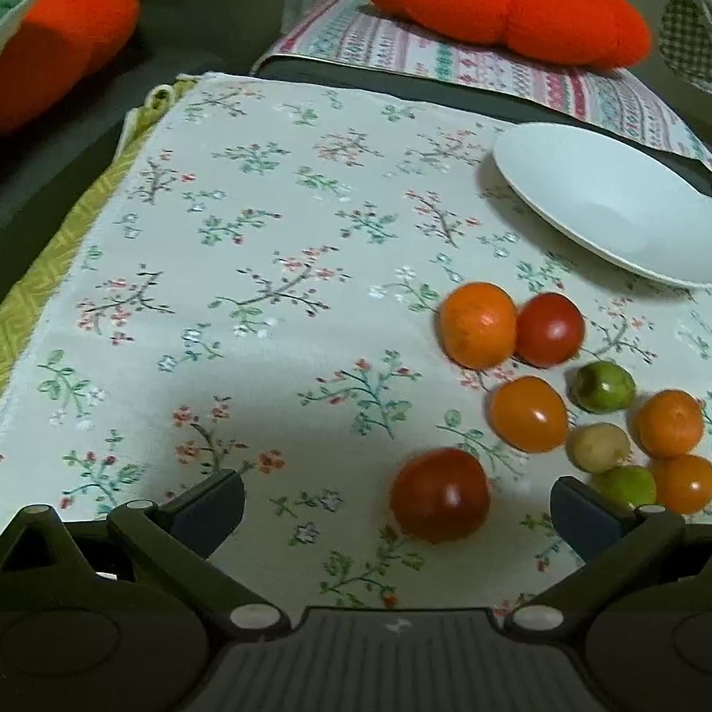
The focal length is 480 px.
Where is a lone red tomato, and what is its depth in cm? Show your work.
Position in the image: (439, 495)
Edges: (389, 506), (489, 486)
Size in pixels = √((489 − 389)² + (506 − 486)²) = 102 px
Actual size ≈ 3.9 cm
Depth = focal length × actual size ÷ size in pixels = 480 × 3.9 ÷ 102 = 18.4 cm
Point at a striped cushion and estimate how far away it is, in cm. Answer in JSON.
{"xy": [477, 65], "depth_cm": 42.8}
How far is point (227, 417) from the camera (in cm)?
20.2
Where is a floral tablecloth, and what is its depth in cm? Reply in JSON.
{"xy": [283, 261], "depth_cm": 26.9}
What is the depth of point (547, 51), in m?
0.416
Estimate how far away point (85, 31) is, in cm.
24.7
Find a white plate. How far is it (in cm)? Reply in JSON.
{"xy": [612, 210], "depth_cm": 36.9}
